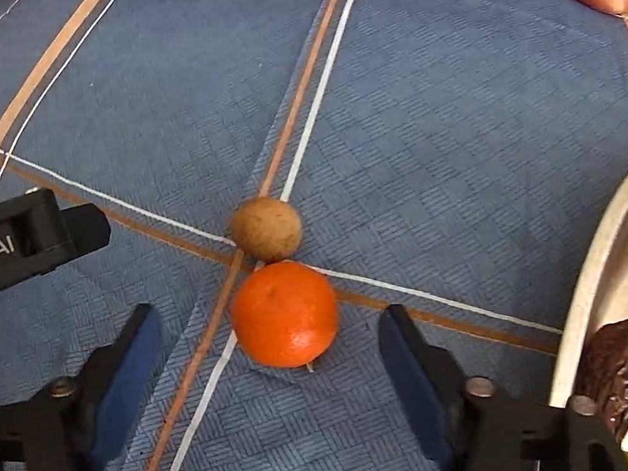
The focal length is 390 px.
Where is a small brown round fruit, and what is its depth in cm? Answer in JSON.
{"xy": [266, 228], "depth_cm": 13.7}
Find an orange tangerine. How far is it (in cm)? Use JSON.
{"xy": [283, 314], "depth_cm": 11.6}
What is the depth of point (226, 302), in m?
0.150
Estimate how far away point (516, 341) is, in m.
0.115
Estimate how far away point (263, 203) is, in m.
0.142
